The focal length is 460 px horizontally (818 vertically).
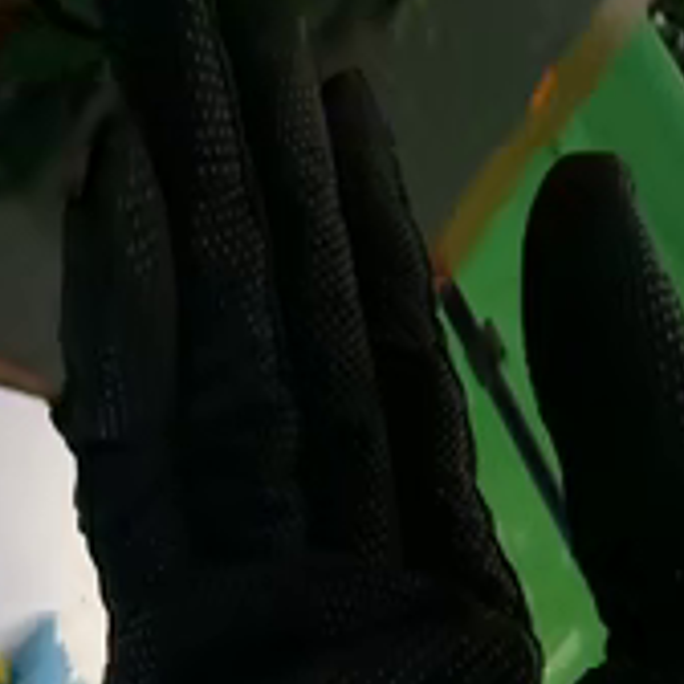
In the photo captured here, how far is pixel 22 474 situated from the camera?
16.4 cm

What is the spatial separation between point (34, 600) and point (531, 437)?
436 mm

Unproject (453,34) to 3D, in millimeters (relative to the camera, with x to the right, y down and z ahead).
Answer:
(59, -91, 243)

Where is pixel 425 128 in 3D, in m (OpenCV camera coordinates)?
(0.050, -0.072, 0.277)

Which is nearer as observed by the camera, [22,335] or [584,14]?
[22,335]

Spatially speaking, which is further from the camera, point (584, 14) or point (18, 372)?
point (584, 14)

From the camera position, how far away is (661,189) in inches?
47.64

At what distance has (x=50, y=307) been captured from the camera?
0.446ft

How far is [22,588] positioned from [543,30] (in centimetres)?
35.6

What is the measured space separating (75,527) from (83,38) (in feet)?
0.471

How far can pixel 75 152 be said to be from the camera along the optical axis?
0.118 m

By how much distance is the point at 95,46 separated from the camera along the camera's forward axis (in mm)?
109

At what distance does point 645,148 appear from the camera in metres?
1.232

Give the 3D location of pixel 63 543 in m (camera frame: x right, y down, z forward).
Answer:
(-0.126, 0.051, 0.203)

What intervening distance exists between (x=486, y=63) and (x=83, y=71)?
242mm

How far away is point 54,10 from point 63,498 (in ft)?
0.423

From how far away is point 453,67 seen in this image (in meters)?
0.262

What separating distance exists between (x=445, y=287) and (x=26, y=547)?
0.420 metres

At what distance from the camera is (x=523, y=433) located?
0.484m

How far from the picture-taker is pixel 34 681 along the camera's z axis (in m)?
0.215
